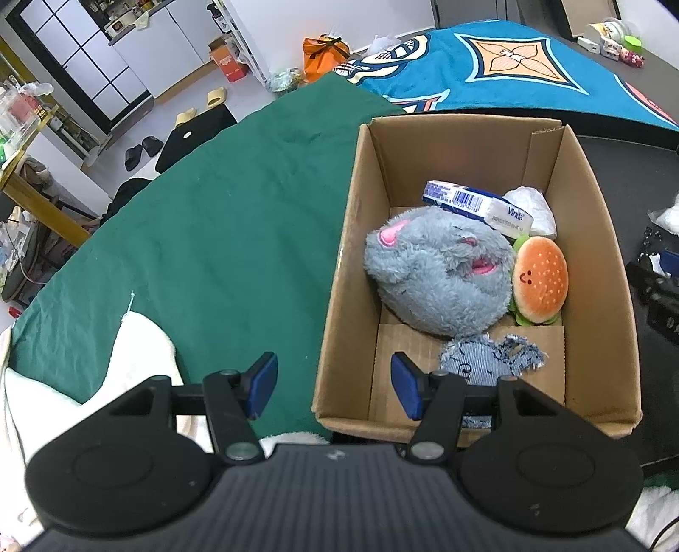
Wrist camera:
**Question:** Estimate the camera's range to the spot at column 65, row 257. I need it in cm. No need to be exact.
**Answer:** Estimated at 101 centimeters.

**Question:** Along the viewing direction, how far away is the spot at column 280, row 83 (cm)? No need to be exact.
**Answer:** It's roughly 110 centimeters from the lens.

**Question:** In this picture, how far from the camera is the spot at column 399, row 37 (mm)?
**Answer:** The depth is 1175 millimeters.

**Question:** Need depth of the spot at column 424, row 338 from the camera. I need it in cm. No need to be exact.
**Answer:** Estimated at 21 centimeters.

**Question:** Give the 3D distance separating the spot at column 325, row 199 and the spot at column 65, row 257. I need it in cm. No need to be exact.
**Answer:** That's roughly 136 centimeters.

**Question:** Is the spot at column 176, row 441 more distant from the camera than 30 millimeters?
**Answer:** Yes.

